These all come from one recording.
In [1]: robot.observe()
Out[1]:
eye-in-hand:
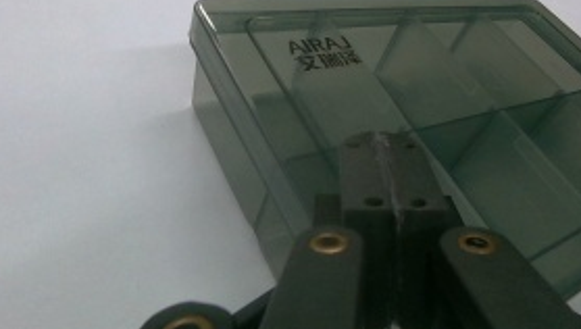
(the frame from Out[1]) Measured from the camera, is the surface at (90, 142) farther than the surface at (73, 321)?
Yes.
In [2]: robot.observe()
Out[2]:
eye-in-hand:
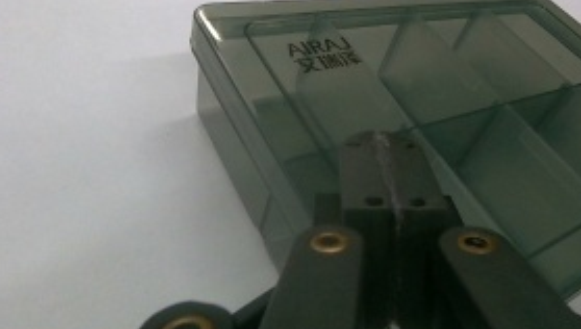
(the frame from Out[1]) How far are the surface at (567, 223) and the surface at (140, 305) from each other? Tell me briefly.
Estimated: 5.4 inches.
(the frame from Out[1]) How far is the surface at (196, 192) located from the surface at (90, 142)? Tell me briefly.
Just about 1.6 inches.
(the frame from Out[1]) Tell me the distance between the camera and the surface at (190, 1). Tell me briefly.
About 9.0 inches.
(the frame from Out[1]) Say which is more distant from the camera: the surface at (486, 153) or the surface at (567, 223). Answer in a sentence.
I think the surface at (486, 153).
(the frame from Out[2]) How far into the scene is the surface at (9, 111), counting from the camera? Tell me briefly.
Estimated at 6.6 inches.
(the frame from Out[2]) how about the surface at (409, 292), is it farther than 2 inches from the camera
Yes.
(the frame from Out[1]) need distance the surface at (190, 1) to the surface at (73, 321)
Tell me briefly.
Roughly 6.3 inches.
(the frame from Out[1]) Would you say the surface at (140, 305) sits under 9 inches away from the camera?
Yes.
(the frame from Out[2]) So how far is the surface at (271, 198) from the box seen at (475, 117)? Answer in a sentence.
It's about 3.4 inches.
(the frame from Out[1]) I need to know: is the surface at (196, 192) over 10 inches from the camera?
No.
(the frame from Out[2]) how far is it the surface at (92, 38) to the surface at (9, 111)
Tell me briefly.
Around 2.0 inches, point to point.
